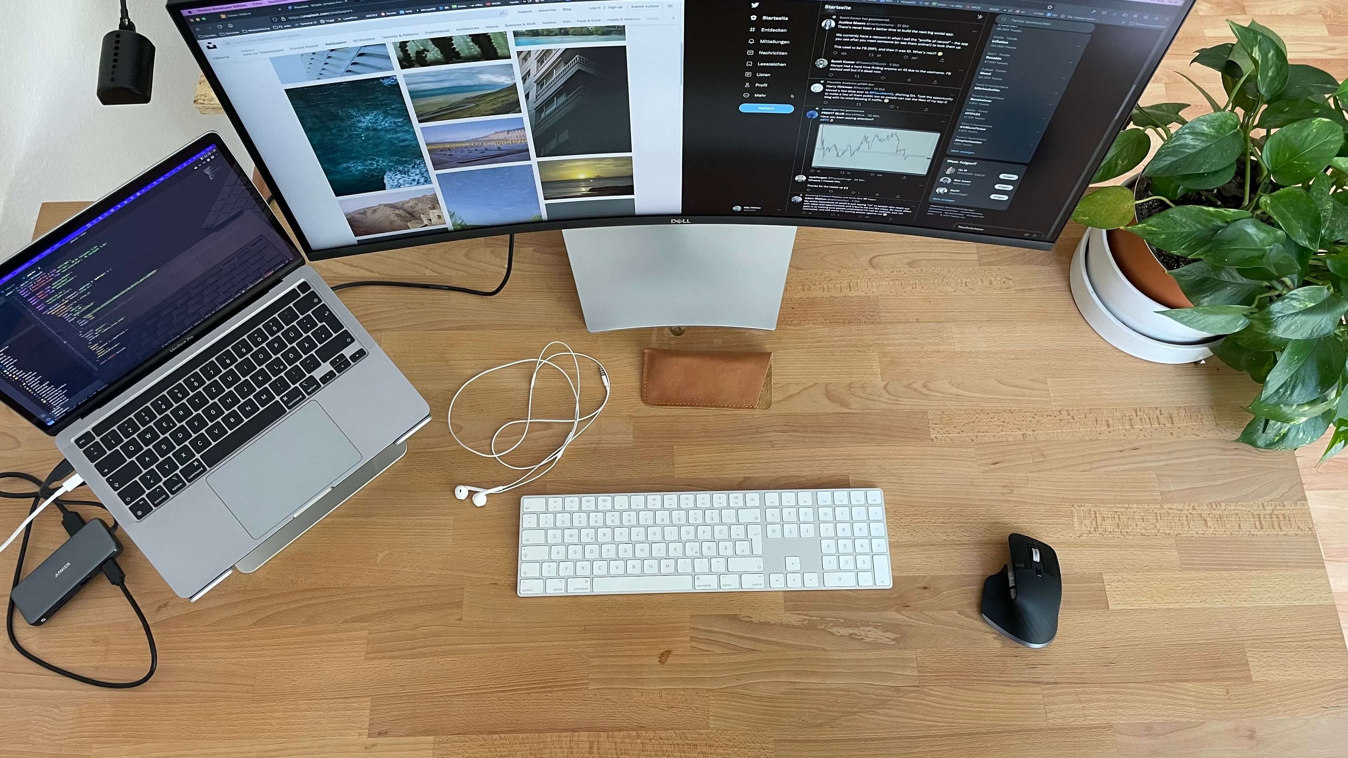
Prompt: How long is the apple magic keyboard located at <704, 542> physically?
Options: 23.3 cm | 126.5 cm | 41.0 cm | 72.0 cm
Response: 41.0 cm

Prompt: Camera distance of the white ceramic planter?
Options: 114.1 cm | 52.1 cm | 23.8 cm | 249.5 cm
Response: 114.1 cm

Prompt: How long is the laptop keyboard located at <219, 401> physically?
Options: 30.3 cm | 19.9 cm | 13.0 cm | 46.3 cm
Response: 30.3 cm

Prompt: In this picture, how far from the camera is the laptop keyboard located at <219, 401>?
Options: 203.2 cm | 103.7 cm
Response: 103.7 cm

Prompt: From this vantage point, how far off is the apple magic keyboard located at <704, 542>?
Options: 295.7 cm | 179.0 cm | 108.4 cm | 65.6 cm
Response: 108.4 cm

